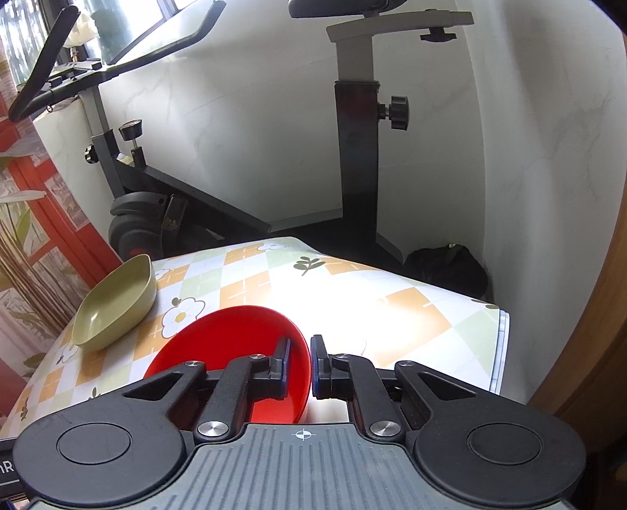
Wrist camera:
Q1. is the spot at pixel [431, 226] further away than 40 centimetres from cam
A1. Yes.

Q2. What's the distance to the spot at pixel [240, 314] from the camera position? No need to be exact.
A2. 18 centimetres.

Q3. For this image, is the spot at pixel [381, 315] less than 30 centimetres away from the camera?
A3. Yes.

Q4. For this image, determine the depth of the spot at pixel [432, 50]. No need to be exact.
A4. 48 centimetres.

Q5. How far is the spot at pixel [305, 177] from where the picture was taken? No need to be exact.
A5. 81 centimetres.

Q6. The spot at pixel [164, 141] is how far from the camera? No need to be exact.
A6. 82 centimetres.

